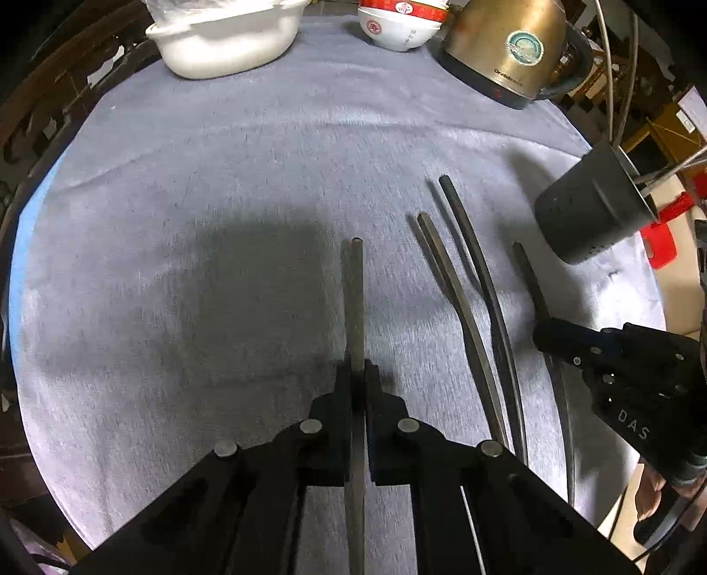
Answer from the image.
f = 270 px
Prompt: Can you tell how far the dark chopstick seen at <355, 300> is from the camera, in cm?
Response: Depth: 13.9 centimeters.

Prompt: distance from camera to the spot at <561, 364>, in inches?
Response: Somewhere near 6.0 inches.

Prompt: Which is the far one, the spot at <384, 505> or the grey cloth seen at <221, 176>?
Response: The grey cloth seen at <221, 176>, by depth.

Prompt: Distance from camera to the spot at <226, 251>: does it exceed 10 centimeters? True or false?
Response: true

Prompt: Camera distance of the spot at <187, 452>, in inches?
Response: The camera is 4.0 inches from the spot at <187, 452>.

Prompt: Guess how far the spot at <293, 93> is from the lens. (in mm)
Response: I'd say 181 millimeters.

